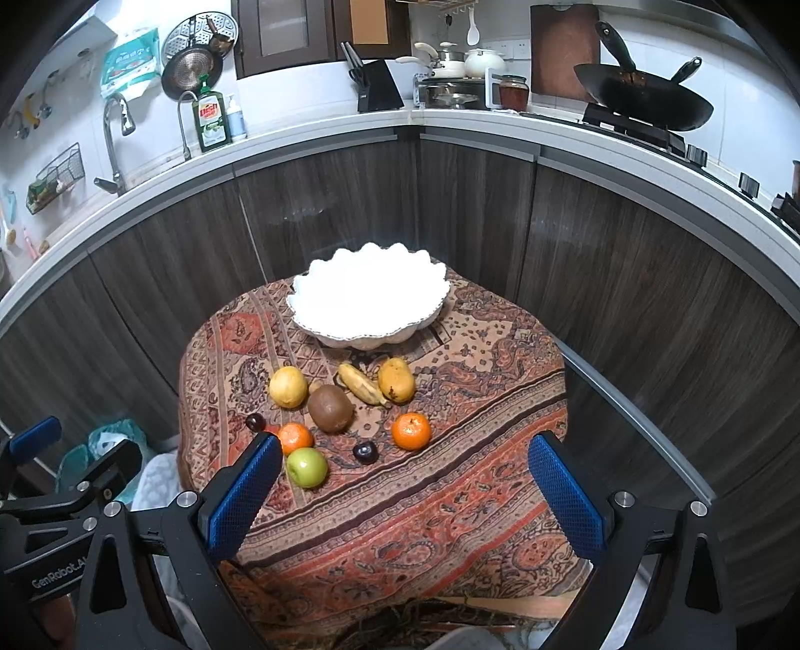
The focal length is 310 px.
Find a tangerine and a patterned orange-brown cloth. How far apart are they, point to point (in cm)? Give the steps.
Tangerine: pixel (412, 427), depth ≈ 35.6 cm
Patterned orange-brown cloth: pixel (345, 563), depth ≈ 27.0 cm
Difference across the image ≈ 15.8 cm
Depth difference = 35.6 - 27.0 = 8.6 cm
Total distance = √(difference across the image² + depth difference²) = √(15.8² + 8.6²) = 18.0 cm
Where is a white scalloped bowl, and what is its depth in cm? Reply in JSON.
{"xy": [365, 299], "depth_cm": 59.1}
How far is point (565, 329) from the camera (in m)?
0.53
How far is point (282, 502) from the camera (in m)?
0.32
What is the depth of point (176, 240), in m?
0.52
